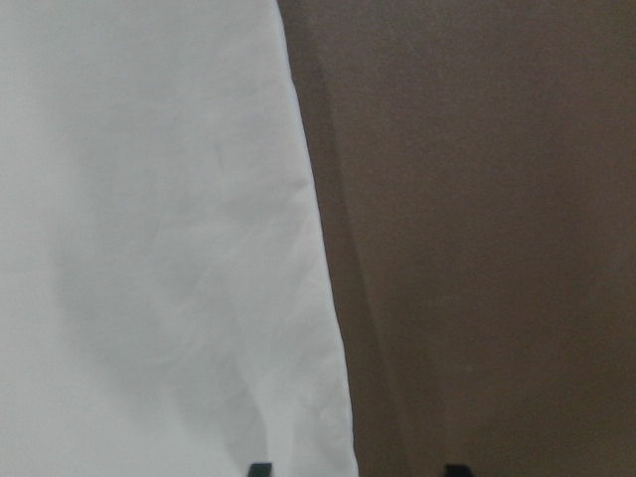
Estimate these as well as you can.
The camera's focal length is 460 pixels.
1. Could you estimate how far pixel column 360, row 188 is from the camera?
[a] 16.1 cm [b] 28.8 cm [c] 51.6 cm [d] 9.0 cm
a
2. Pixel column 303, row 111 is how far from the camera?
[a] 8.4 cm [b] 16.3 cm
b
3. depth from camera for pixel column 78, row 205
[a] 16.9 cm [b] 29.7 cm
a
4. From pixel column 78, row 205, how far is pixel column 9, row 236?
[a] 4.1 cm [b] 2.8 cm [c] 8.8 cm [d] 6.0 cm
b
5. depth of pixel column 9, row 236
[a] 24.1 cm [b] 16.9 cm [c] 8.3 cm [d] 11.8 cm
b
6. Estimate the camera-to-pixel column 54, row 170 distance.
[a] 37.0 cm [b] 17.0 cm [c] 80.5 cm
b
